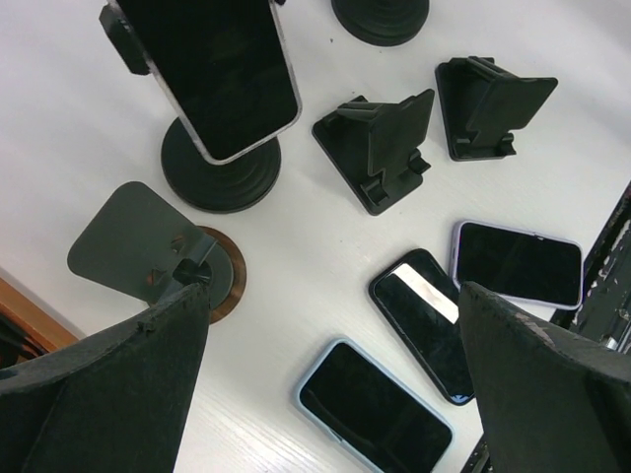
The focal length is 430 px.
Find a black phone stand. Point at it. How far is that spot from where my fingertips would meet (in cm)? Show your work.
Where the fingertips would meet: at (332, 291), depth: about 14.9 cm
Black phone stand: at (385, 22), depth: about 46.4 cm
Forward = object depth - fingertip depth = 46.4 - 14.9 = 31.5 cm
Right of the fingertips: about 5.4 cm
Down from the fingertips: about -25.5 cm
Distance = sqrt(forward^2 + right^2 + down^2) = sqrt(31.5^2 + 5.4^2 + (-25.5)^2) = 40.9 cm
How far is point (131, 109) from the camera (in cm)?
41.0
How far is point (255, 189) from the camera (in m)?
0.411
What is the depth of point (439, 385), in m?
0.413
